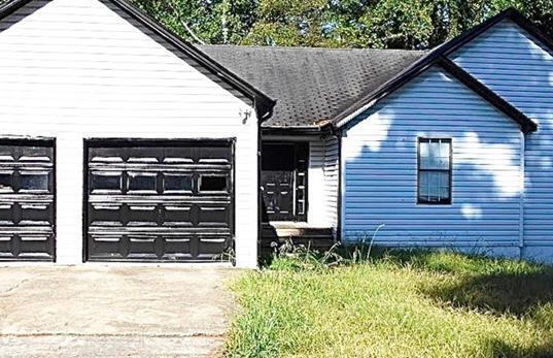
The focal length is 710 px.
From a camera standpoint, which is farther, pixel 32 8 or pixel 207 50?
pixel 207 50

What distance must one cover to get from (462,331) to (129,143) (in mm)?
7588

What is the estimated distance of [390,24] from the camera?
32.5 m

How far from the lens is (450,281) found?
10.0m

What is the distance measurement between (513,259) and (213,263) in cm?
638

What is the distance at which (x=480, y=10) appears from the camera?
3008cm

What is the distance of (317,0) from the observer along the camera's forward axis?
100 ft

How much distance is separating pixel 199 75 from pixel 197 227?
8.92 feet

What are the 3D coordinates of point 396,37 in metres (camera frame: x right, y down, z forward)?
(5.45, -6.38, 31.99)

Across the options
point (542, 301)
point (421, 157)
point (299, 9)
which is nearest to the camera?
point (542, 301)

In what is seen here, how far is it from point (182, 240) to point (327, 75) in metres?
8.17

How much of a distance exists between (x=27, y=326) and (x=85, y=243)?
509 centimetres

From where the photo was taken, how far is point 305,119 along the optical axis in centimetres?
1695

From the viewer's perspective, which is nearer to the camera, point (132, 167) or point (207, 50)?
point (132, 167)

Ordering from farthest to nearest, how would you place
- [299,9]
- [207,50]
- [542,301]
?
[299,9]
[207,50]
[542,301]

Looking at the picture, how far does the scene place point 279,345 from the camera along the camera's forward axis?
6294mm

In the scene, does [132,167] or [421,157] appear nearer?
[132,167]

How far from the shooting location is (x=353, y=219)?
1615cm

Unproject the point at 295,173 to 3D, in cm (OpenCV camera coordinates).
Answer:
(47, -13, 1780)

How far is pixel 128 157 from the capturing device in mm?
12681

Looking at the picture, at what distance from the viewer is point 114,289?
10060 millimetres

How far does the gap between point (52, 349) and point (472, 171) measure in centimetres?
1209

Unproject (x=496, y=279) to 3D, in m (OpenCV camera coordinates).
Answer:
(3.23, 1.46, 10.35)
